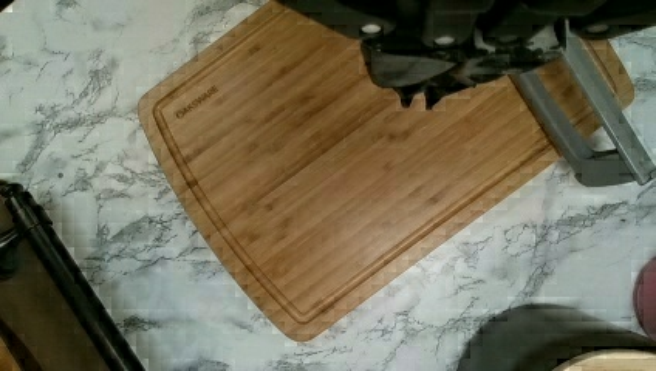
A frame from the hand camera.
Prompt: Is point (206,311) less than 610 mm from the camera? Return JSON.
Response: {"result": true}

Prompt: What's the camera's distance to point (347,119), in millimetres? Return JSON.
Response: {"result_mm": 465}

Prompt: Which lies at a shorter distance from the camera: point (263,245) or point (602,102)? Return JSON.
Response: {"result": "point (602,102)"}

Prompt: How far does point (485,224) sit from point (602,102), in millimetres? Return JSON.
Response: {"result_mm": 148}

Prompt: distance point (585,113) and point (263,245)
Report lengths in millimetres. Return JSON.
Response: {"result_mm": 326}

